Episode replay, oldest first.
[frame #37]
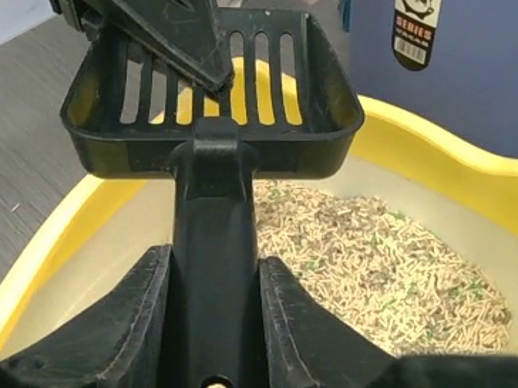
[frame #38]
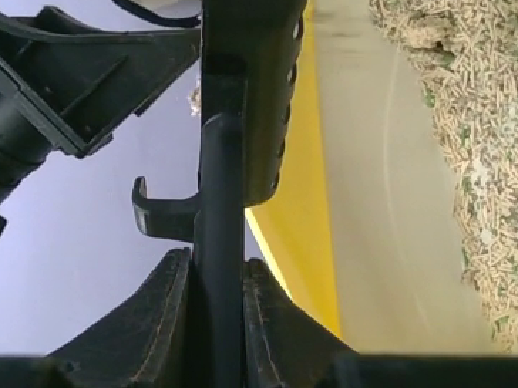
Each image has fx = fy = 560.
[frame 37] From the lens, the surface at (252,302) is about 107mm away.
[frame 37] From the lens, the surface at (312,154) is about 182mm away.
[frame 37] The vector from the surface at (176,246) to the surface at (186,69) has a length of 125mm.
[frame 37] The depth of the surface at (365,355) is 76mm.
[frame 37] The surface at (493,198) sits 319mm from the camera.
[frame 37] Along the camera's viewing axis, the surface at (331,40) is 604mm out.
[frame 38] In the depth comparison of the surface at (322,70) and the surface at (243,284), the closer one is the surface at (243,284).
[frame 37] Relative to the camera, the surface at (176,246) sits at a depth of 131mm.
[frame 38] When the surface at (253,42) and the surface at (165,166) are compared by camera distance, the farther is the surface at (165,166).
